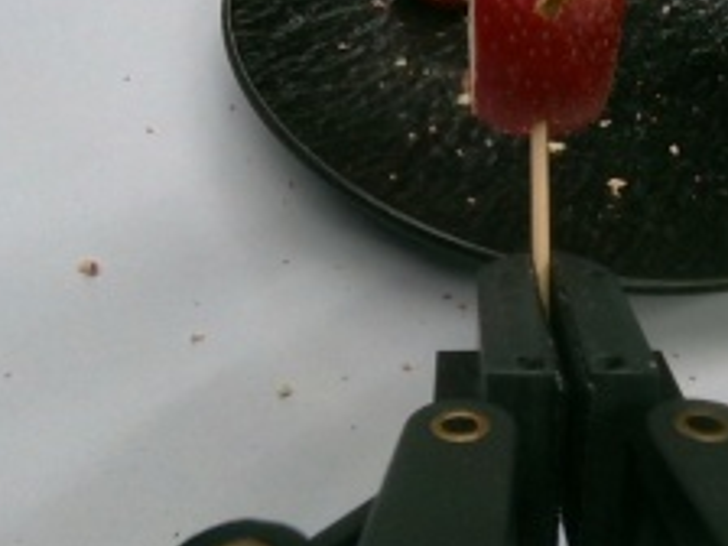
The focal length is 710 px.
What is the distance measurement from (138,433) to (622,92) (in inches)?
6.42

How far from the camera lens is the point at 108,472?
145 mm

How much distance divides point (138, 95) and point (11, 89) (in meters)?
0.03

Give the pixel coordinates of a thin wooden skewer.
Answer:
[534, 190]

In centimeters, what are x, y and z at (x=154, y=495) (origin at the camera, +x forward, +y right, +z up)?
(14.2, -3.9, -4.3)

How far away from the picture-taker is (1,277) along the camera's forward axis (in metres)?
0.17

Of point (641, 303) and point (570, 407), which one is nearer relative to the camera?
point (570, 407)

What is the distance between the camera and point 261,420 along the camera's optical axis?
0.15 meters

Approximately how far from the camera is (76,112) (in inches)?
8.11

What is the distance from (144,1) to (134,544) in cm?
17.3

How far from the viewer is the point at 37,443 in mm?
149

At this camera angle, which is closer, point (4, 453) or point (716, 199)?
point (4, 453)

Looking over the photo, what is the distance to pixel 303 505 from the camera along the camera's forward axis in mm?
141

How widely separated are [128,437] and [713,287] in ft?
0.42

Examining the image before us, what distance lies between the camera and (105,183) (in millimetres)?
191

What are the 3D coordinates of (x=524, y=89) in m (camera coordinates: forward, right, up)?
(0.085, 0.020, 0.023)

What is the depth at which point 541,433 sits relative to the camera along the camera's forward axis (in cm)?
7.3

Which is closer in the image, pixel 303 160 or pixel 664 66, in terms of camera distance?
pixel 303 160
